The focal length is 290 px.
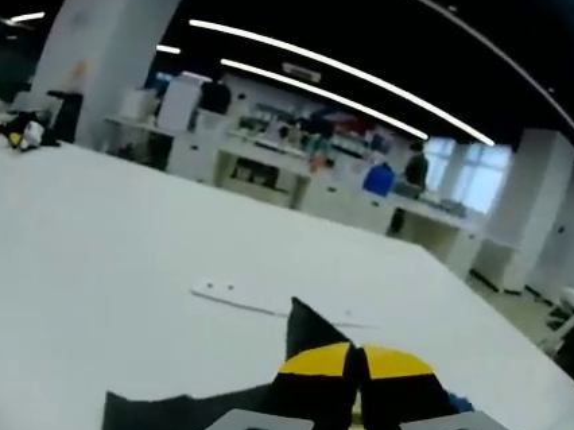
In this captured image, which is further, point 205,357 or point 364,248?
point 364,248

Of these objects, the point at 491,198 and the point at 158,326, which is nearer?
the point at 158,326

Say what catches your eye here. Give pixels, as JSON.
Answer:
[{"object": "dark sleeve", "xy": [302, 326]}, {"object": "smooth white table", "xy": [59, 258]}]

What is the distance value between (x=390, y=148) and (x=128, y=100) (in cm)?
454.1

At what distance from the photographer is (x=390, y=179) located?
2411 mm

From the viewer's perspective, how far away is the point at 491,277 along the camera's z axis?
312.6 cm

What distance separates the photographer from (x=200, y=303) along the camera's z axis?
37.0 cm

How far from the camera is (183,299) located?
0.365 m

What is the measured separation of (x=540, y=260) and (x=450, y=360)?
4.537m

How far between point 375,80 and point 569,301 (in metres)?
4.292

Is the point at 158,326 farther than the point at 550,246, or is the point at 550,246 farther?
the point at 550,246

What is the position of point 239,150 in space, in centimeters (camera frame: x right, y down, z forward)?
(-40.9, -52.8, 231.3)

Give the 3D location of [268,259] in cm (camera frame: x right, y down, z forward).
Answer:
(-3.7, 8.7, 56.4)

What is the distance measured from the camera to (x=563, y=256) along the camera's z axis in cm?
267.0

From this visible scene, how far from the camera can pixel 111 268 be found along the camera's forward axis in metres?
0.365

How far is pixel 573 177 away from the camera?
2763mm

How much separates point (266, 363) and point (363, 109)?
5.687 meters

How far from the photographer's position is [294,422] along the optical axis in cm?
6.1
